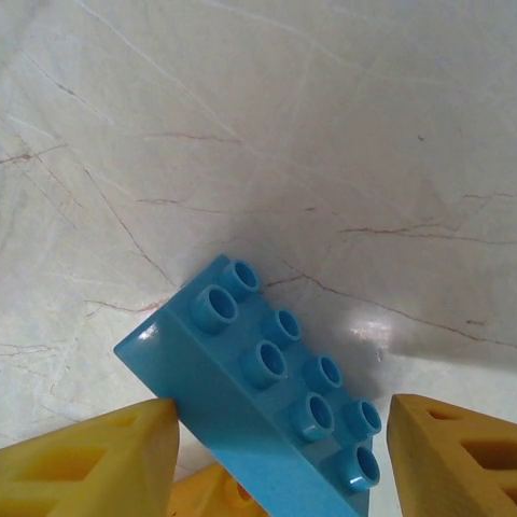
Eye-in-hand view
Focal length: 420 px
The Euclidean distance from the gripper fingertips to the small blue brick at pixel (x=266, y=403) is 0.007 meters.
